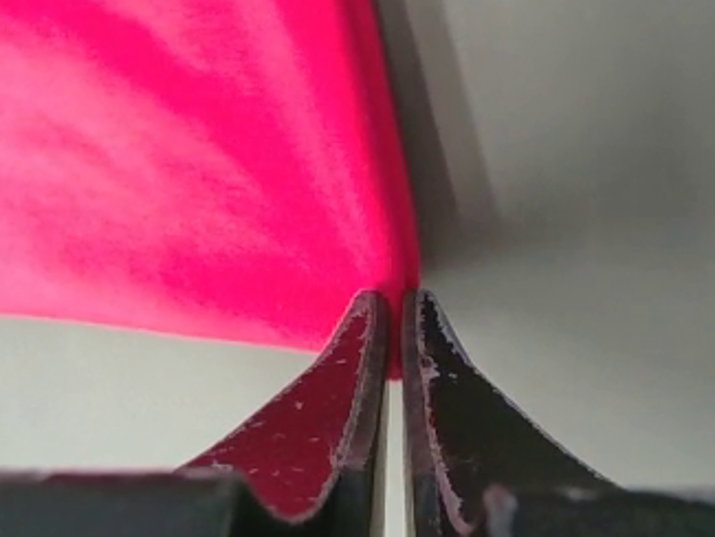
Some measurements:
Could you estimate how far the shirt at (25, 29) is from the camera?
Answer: 6.8 in
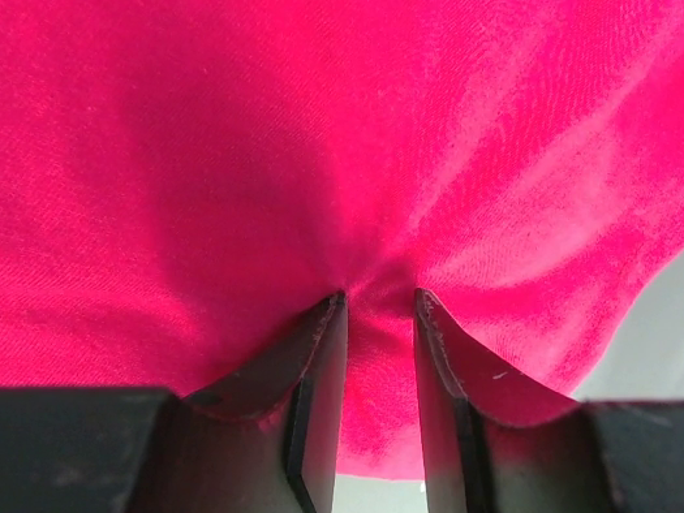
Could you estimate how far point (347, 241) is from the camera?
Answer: 5.0 in
